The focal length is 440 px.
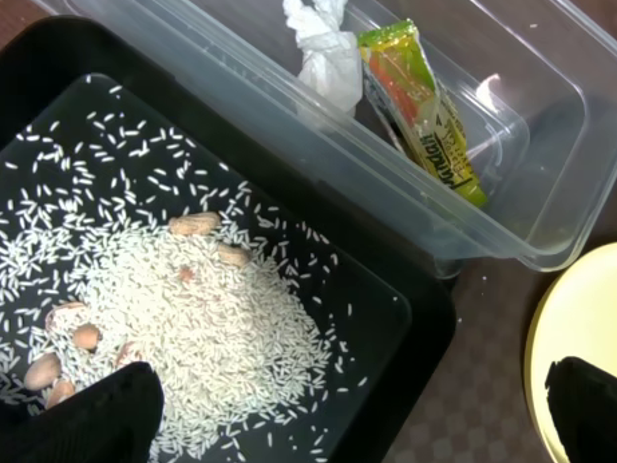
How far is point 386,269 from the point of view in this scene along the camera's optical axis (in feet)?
0.876

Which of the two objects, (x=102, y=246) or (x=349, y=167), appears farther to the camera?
(x=102, y=246)

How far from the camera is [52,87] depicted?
0.252 m

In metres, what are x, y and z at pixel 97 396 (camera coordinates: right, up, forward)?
(-0.038, -0.030, 0.081)

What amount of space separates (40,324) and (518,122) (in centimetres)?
32.2

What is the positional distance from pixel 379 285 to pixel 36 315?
188mm

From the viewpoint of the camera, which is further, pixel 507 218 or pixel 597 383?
pixel 507 218

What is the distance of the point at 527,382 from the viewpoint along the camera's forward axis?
0.887ft

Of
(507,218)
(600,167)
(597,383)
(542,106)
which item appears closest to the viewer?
(597,383)

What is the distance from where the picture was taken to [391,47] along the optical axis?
270 millimetres

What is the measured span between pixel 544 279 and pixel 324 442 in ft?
0.609

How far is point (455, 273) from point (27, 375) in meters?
0.245

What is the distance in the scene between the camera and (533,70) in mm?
254

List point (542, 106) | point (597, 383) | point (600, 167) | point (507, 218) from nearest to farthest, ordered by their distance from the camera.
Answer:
point (597, 383)
point (600, 167)
point (507, 218)
point (542, 106)

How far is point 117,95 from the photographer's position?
0.861 ft

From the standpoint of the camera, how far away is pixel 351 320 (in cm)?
26.6

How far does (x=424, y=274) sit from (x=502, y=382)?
0.312 ft

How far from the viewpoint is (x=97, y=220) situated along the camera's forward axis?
250mm

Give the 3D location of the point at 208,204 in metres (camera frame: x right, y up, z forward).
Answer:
(-0.058, 0.016, 0.262)

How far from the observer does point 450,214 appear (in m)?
0.190

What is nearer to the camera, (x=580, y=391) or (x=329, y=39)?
(x=580, y=391)

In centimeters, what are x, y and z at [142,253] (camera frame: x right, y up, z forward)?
(-9.1, -1.2, 25.1)

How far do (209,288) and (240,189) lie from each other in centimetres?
6.1
